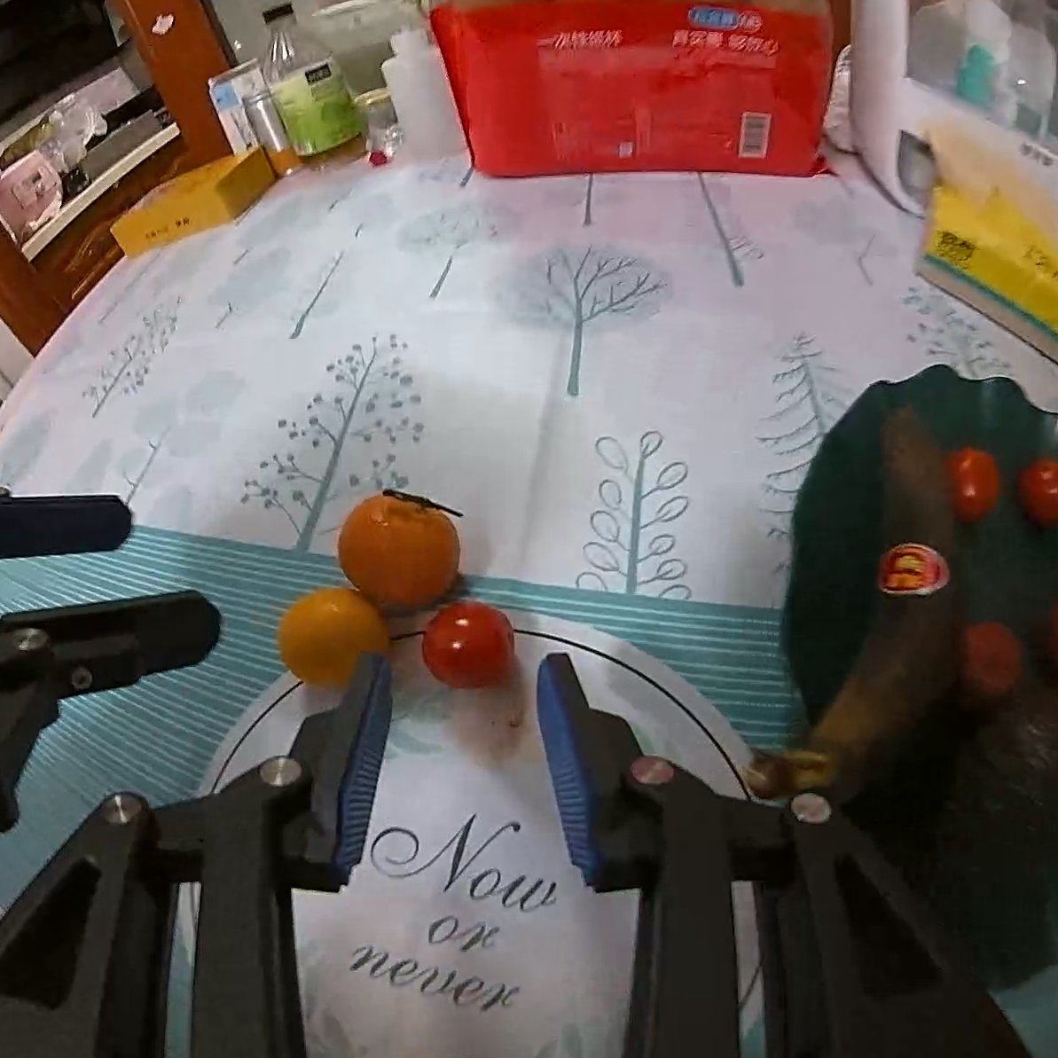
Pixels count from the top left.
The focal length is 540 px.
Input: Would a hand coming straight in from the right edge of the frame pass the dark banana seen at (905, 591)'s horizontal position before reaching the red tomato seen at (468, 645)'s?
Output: Yes
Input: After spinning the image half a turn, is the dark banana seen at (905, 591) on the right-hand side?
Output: No
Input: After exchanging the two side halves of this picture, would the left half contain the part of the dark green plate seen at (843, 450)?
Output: Yes
